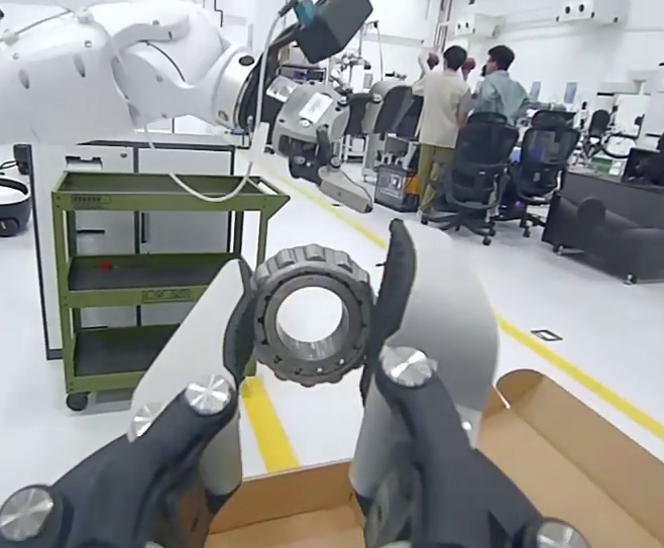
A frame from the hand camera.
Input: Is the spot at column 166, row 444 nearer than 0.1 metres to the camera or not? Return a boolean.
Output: True
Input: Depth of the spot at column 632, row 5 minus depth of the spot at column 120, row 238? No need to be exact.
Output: 3.5 metres
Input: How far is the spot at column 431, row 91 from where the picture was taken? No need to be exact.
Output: 3.8 metres
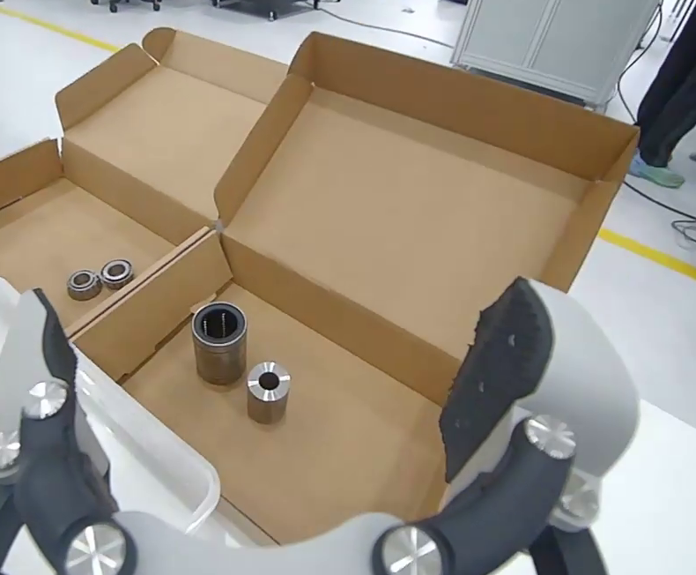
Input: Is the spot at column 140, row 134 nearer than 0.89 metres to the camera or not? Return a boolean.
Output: True
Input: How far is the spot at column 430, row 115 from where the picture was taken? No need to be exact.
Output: 0.4 metres
